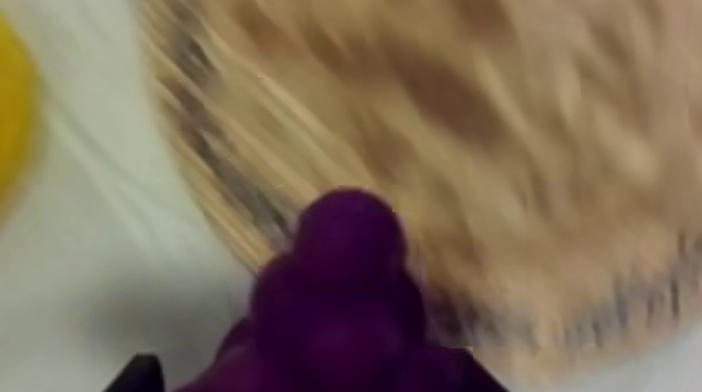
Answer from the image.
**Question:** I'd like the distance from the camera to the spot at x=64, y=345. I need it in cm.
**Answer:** about 32.8 centimeters

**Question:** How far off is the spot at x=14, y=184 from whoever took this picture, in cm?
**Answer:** about 33.0 centimeters

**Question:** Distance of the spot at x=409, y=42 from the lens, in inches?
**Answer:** about 11.7 inches

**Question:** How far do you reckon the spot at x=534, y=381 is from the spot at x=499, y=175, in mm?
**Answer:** about 97 millimeters

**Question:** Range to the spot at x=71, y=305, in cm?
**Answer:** about 32.7 centimeters

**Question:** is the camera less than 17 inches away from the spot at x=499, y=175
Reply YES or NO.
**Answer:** YES

